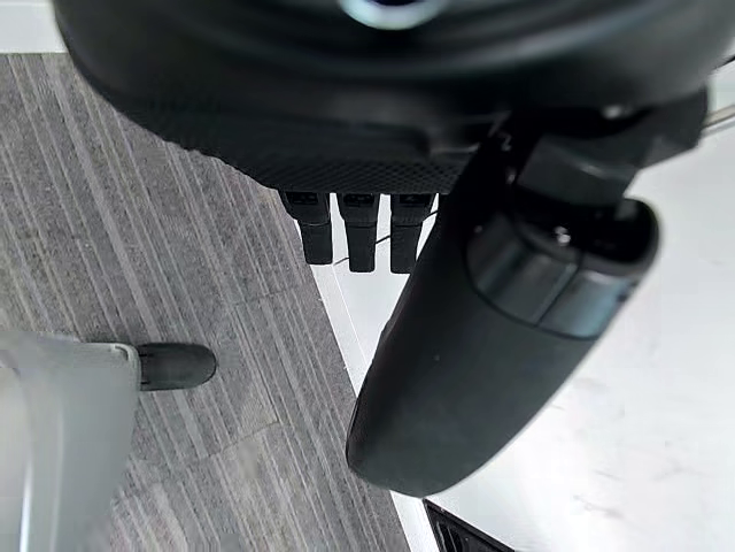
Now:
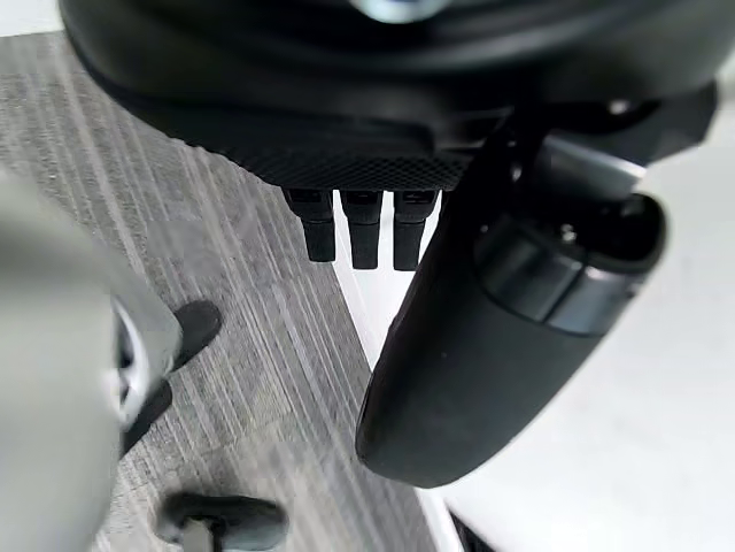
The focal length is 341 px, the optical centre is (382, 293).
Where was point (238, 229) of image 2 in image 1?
[229, 246]
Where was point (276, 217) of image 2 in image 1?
[265, 237]
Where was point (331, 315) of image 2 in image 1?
[314, 328]
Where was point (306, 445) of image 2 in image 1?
[290, 454]
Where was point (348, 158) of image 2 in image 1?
on the gripper
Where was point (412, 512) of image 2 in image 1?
[387, 518]
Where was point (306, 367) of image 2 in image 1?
[291, 377]
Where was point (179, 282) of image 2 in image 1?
[172, 294]
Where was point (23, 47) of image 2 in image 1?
[27, 64]
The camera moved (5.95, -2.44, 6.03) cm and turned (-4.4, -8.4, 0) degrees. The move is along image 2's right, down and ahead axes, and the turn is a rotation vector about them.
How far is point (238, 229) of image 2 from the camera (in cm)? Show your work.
Same point in image 1: (229, 246)
Lens distortion: small
Corrected for the turn = (229, 246) rotated by (4.4, 8.4, 0) degrees = (284, 222)
Shift in x = 284 - 238 = 46 px
Pixels from centre = 284 - 382 = -98 px
Depth = (focal length × move right - pixels from centre × move ahead) / shift = (341 × 5.95 - (-98) × 6.03) / 46 = (2028.95 - (-590.94)) / 46 = 2619.89 / 46 = 57.0 cm
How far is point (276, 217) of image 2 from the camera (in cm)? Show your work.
Same point in image 1: (265, 237)
Lens distortion: small
Corrected for the turn = (265, 237) rotated by (4.4, 8.4, 0) degrees = (317, 212)
Shift in x = 317 - 276 = 41 px
Pixels from centre = 317 - 382 = -65 px
Depth = (focal length × move right - pixels from centre × move ahead) / shift = (341 × 5.95 - (-65) × 6.03) / 41 = (2028.95 - (-391.95)) / 41 = 2420.9 / 41 = 59.0 cm
